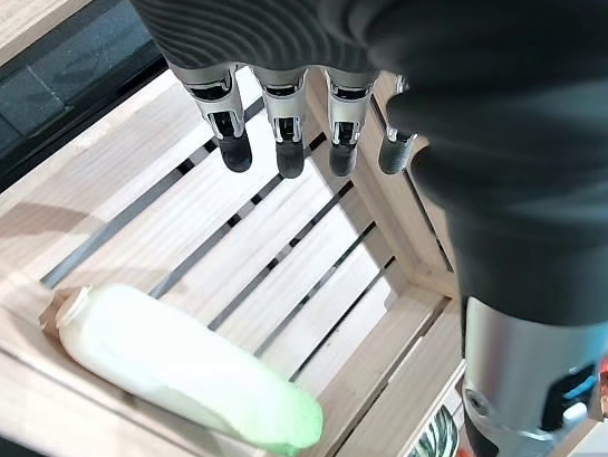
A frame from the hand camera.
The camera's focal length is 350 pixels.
Given the spot at 471,163 and the spot at 202,407, return the one closer to the camera.
spot at 471,163

Given the spot at 345,30 and the spot at 254,243, return the one closer to the camera.
spot at 345,30

Given the spot at 211,311 and the spot at 13,294, return the one closer to the camera.
spot at 13,294

